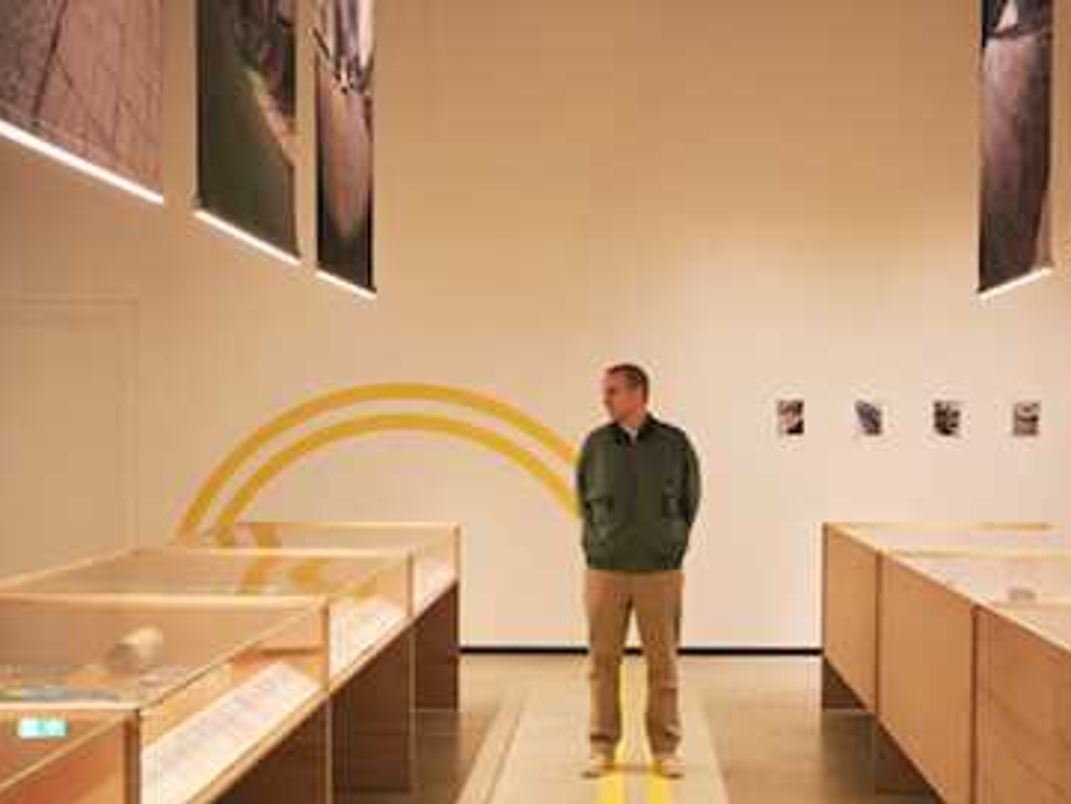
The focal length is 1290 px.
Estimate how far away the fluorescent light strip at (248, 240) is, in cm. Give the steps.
Edges: (194, 211), (300, 264)
Physical size ≈ 39.0 cm
Size in pixels = √((300 - 194)² + (264 - 211)²) = 119 px
Distance from the camera = focal length · physical size / size in pixels = 1290 · 39.0 / 119 = 422.8 cm
